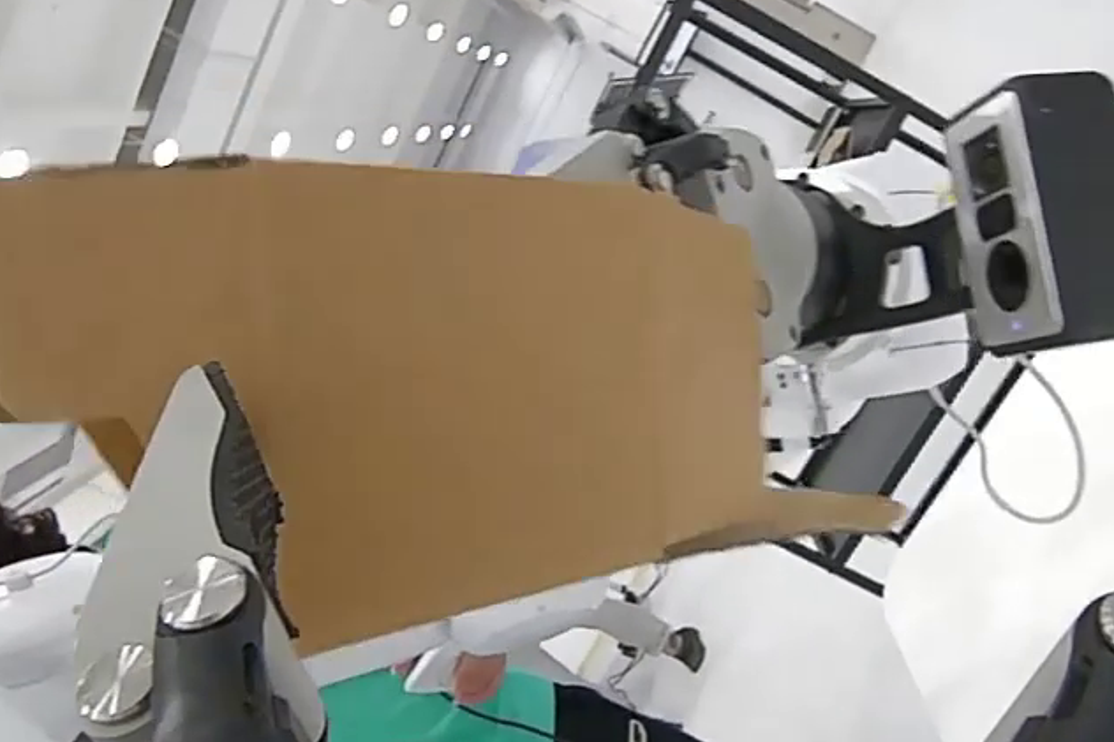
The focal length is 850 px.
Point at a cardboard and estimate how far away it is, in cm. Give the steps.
Location: (494, 386)
Endpoints: (333, 167), (360, 638)
Size in pixels = sqrt((360 - 333)**2 + (638 - 167)**2) = 472 px
Real size ~ 8.3 cm
Depth = focal length * real size / size in pixels = 850 * 8.3 / 472 = 14.9 cm
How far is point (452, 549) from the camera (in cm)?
15.6
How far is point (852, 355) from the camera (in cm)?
31.8
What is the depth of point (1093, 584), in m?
0.52
